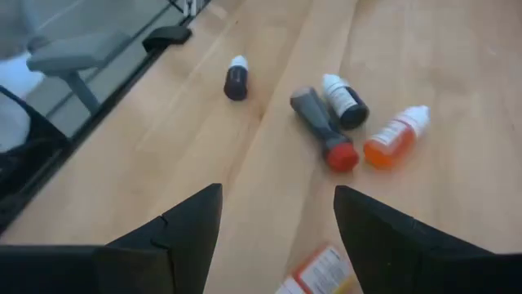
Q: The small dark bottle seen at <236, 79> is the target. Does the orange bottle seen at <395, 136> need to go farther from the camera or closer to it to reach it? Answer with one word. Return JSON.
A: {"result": "farther"}
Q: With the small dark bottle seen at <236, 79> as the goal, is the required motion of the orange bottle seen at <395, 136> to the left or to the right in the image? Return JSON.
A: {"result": "left"}
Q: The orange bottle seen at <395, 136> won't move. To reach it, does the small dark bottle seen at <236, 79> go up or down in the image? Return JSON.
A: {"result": "down"}
